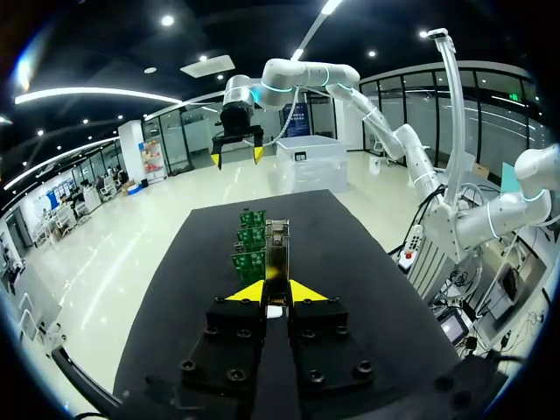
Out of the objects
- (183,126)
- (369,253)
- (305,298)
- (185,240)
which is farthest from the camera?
(183,126)

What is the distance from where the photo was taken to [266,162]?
16.766 feet

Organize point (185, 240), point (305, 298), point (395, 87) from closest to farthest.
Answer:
1. point (305, 298)
2. point (185, 240)
3. point (395, 87)

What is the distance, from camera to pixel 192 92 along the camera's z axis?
158.51 inches

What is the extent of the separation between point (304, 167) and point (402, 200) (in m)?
1.650

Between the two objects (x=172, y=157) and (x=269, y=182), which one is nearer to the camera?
(x=269, y=182)

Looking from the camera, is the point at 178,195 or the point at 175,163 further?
the point at 175,163

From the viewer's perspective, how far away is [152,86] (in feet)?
8.550

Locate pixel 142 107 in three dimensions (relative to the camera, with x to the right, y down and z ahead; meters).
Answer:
(-4.102, -3.107, 3.563)

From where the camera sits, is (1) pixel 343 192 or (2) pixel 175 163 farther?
(2) pixel 175 163

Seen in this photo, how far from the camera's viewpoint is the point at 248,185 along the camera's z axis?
11.646ft

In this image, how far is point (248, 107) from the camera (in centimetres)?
43.1

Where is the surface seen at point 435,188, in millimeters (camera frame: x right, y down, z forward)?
(621, -98, 549)

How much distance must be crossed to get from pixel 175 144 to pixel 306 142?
477.2 cm

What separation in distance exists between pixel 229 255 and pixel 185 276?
0.148 meters

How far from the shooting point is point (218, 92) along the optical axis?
15.148ft

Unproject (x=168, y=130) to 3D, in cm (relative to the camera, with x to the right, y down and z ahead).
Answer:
(-384.4, -278.5, 494.2)

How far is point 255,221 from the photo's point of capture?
1.423 ft

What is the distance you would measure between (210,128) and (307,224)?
19.389ft

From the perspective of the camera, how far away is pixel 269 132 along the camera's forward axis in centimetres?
519.5

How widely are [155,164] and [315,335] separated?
6748mm

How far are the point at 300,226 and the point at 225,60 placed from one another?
375.8 cm

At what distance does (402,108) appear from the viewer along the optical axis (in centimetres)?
334.4
